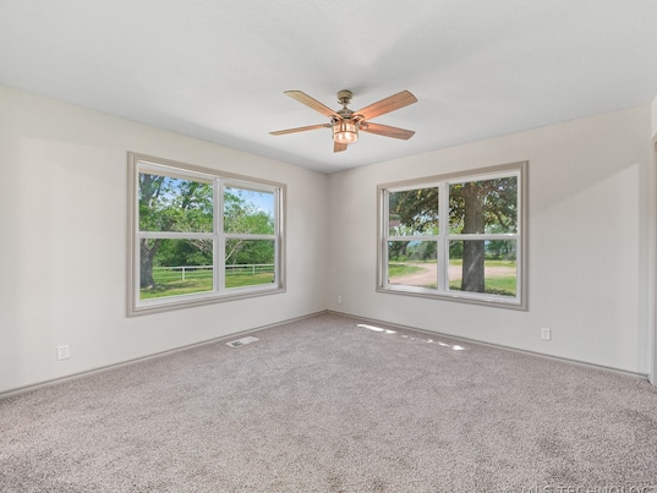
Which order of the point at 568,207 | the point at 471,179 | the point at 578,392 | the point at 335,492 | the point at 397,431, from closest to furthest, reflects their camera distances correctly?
the point at 335,492, the point at 397,431, the point at 578,392, the point at 568,207, the point at 471,179

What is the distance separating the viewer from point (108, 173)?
123 inches

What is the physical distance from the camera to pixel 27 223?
2.72 meters

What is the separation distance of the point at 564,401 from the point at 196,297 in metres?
3.68

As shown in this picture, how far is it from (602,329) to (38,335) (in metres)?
4.89

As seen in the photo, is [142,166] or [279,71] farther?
[142,166]

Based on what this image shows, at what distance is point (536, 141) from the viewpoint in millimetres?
3227

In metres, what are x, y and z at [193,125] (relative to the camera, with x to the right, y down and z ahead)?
(-1.35, -1.23, 3.34)

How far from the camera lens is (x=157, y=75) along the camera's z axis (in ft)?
7.78

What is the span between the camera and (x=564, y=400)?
7.59ft

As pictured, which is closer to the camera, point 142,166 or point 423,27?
point 423,27

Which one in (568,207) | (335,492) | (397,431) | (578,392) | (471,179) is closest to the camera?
(335,492)

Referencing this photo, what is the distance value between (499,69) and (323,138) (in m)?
1.94

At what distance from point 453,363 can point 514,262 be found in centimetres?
138

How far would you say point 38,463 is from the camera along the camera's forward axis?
1.83 metres

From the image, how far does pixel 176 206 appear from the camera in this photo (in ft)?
12.4

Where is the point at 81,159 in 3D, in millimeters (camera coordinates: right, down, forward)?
(-2169, -771, 2984)

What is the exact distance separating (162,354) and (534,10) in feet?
13.4

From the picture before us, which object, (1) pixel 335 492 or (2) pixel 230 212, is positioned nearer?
(1) pixel 335 492

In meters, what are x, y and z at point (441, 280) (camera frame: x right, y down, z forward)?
(1.49, 0.44, 4.14)

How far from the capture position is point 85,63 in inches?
88.5

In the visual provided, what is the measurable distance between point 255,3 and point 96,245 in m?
2.57

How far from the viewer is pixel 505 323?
3.45 m
